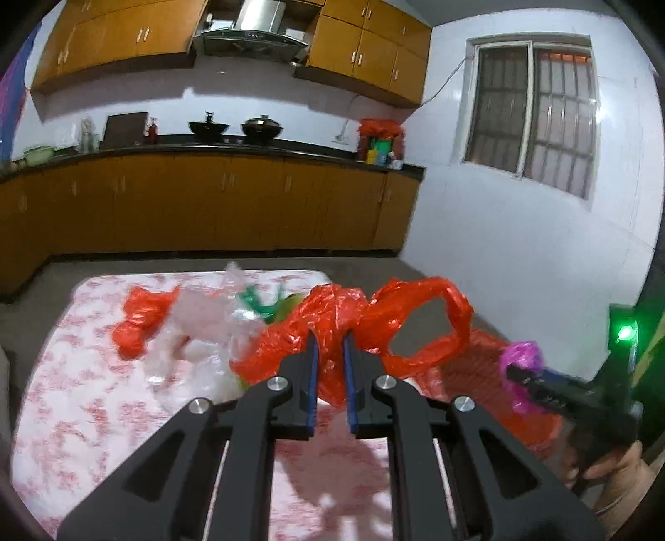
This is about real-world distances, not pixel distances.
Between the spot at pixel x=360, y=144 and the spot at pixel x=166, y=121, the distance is 1.72m.
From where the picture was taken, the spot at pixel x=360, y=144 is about 2.15m away.
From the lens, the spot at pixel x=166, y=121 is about 1.46m away.
